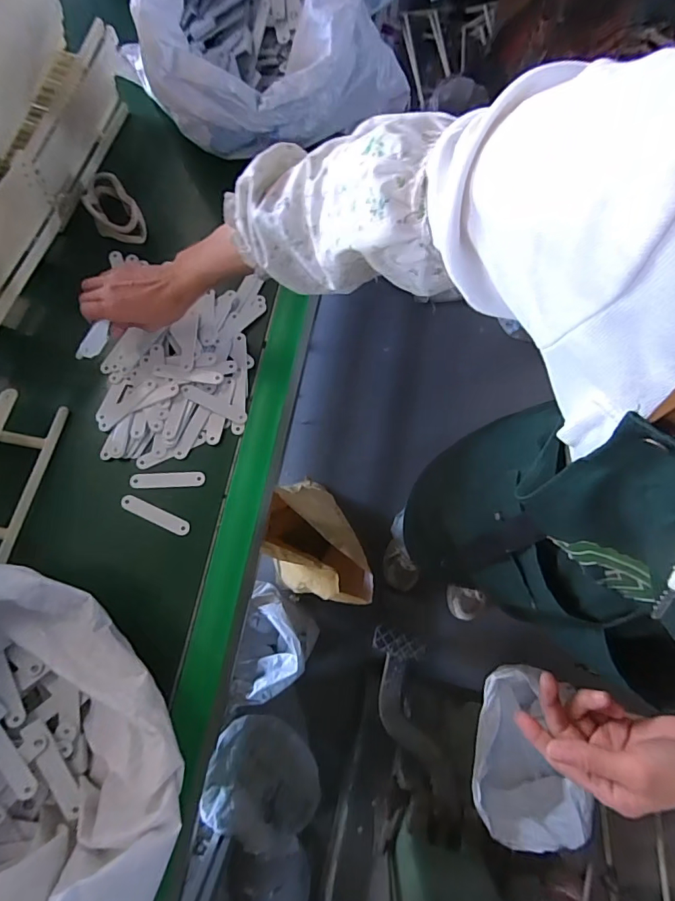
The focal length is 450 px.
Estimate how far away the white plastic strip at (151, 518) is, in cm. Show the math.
Edges: (121, 500), (189, 531)
True span ≈ 8.9 cm
Apparent span = √((189 − 121)² + (531 − 500)²) = 75 px
Depth = focal length × true span ÷ apparent span = 450 × 8.9 ÷ 75 = 53.4 cm
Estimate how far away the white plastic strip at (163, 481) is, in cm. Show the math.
Edges: (129, 481), (205, 479)
True span ≈ 9.1 cm
Apparent span = √((205 − 129)² + (481 − 479)²) = 76 px
Depth = focal length × true span ÷ apparent span = 450 × 9.1 ÷ 76 = 53.9 cm
